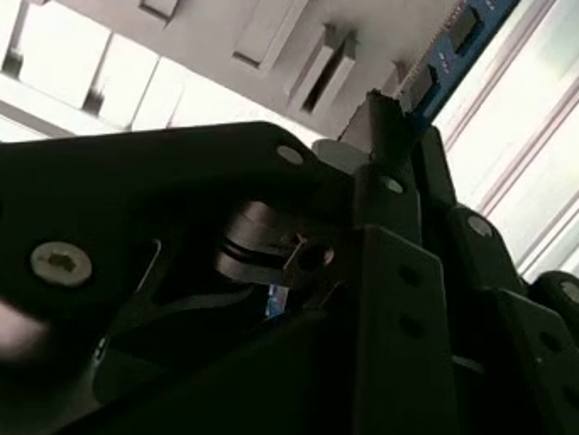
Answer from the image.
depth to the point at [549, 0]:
27.9 cm.
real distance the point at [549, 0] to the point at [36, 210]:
26.0 cm.
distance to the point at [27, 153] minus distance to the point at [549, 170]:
-23.5 cm.
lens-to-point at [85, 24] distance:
30.7 cm.
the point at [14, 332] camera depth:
7.2 cm.
